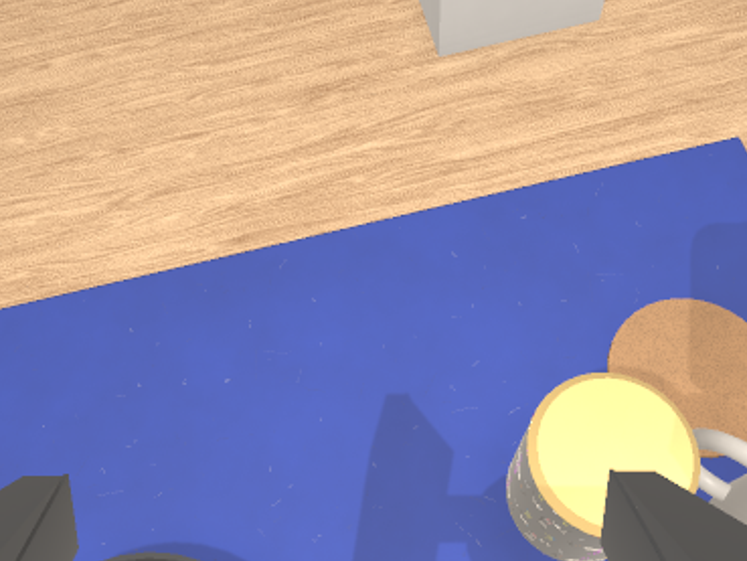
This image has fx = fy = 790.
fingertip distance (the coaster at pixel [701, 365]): 15 inches.
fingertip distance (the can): 9 inches.
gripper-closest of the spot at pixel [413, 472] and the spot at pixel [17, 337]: The spot at pixel [413, 472].
